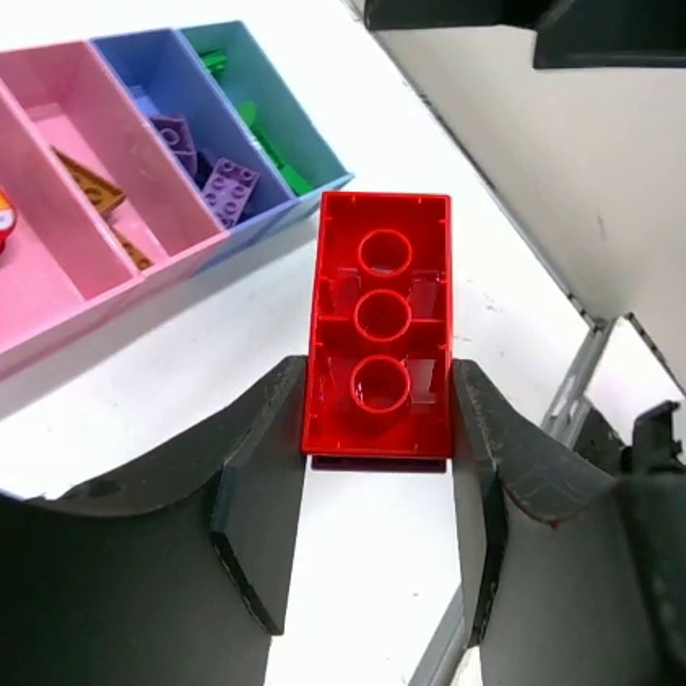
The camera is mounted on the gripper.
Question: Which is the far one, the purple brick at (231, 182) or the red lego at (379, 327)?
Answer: The purple brick

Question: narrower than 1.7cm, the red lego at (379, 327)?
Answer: No

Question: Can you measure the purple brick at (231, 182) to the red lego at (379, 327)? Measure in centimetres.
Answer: 37.8cm

